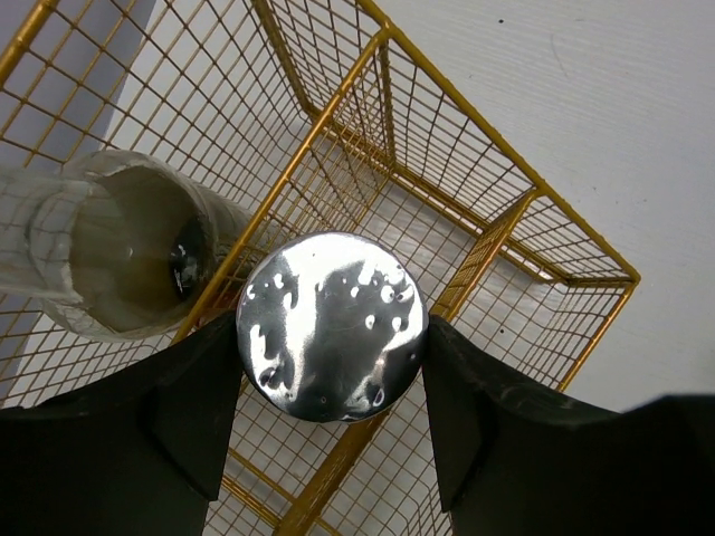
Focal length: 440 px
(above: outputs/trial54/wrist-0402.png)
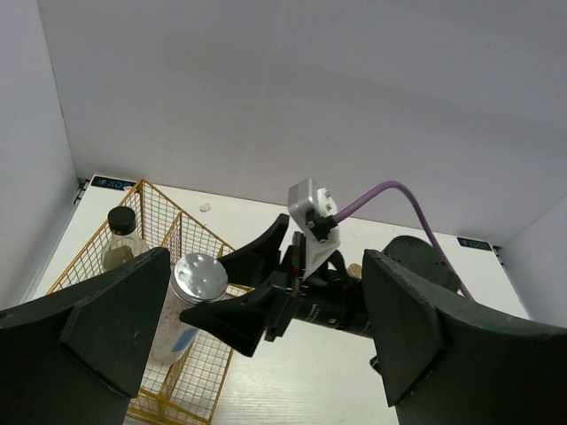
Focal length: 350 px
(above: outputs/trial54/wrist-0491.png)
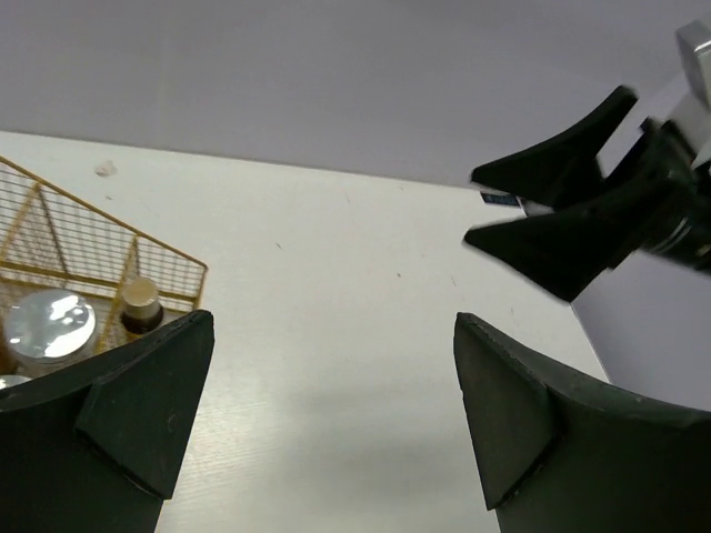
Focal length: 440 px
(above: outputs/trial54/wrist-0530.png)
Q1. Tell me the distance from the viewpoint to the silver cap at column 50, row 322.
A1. Estimated at 32.4 centimeters.

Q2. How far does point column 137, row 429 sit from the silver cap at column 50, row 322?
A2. roughly 28.6 centimeters

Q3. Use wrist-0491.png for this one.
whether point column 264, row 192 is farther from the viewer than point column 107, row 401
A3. yes

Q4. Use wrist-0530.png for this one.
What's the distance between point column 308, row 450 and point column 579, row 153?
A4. Roughly 43.2 centimeters.

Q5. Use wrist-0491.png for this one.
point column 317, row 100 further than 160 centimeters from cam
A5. no

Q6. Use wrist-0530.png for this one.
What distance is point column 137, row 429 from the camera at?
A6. Close to 9.8 centimeters.

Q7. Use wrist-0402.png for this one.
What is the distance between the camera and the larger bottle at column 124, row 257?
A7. Somewhere near 13.3 centimeters.

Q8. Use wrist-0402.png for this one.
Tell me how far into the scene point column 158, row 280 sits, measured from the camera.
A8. Point column 158, row 280 sits about 14.2 centimeters away.

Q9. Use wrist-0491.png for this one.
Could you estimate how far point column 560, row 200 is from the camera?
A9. Looks like 89.6 centimeters.

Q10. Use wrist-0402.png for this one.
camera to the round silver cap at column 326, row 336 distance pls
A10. About 12.5 centimeters.

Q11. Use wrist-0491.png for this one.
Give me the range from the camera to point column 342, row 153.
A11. Looks like 78.0 centimeters.

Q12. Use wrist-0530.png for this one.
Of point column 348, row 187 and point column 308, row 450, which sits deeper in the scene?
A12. Point column 348, row 187 is the more distant one.

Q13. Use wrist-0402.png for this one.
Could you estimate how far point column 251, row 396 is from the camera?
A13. It's about 34.3 centimeters away.

